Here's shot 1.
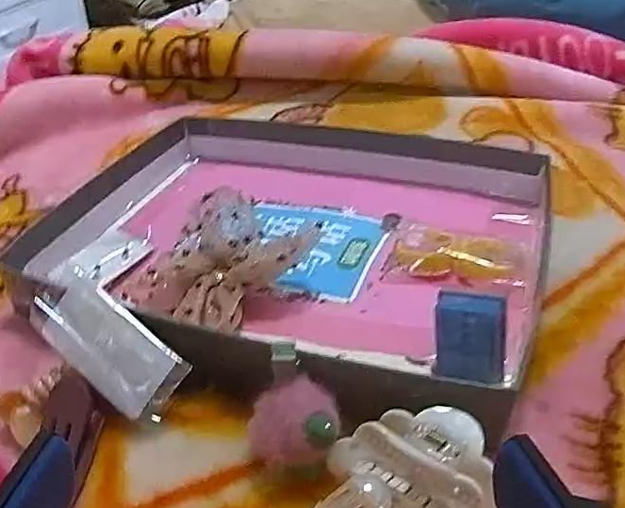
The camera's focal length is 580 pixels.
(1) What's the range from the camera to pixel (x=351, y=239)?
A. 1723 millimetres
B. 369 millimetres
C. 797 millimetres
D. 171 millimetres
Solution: B
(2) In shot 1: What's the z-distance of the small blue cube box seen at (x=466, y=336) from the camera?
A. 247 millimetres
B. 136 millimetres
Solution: A
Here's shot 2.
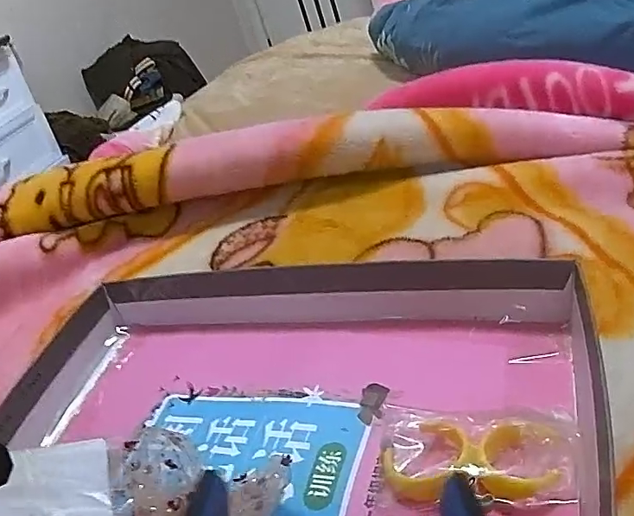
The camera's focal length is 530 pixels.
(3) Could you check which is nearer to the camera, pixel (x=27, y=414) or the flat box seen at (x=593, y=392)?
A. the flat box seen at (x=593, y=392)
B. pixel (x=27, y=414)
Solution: A
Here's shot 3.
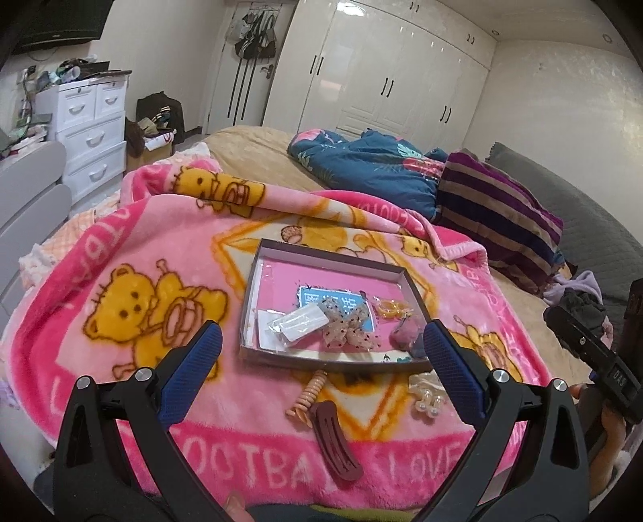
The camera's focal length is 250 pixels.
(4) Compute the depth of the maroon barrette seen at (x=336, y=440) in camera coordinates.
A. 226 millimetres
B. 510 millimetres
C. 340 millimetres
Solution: A
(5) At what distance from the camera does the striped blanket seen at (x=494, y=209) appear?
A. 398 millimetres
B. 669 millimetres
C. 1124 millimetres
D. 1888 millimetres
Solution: B
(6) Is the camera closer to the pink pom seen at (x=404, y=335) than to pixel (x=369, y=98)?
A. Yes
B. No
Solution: A
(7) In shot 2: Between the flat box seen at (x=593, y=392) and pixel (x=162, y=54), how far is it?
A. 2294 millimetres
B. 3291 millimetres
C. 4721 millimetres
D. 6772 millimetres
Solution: A
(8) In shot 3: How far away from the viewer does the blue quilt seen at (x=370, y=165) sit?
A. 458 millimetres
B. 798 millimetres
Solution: B
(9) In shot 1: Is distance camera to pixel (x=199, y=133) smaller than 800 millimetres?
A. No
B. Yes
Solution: B
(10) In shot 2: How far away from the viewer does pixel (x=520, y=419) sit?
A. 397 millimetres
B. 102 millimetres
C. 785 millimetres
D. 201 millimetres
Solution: D
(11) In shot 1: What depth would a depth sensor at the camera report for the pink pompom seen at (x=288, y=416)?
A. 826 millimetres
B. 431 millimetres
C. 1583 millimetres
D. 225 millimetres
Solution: D
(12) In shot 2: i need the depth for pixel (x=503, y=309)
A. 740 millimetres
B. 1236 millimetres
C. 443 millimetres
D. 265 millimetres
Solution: D
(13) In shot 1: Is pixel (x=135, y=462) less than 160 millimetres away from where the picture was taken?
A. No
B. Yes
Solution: A
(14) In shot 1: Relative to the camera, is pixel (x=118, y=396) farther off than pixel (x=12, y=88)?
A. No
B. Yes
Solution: A
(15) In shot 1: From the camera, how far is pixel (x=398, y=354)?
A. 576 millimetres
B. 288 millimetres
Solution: B
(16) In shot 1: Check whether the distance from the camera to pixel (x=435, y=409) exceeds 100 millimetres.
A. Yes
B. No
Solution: A
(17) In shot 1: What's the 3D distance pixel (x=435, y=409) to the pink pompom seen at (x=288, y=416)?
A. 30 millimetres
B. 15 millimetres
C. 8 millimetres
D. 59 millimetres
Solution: D
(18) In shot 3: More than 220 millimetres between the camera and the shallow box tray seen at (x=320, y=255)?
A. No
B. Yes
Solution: B
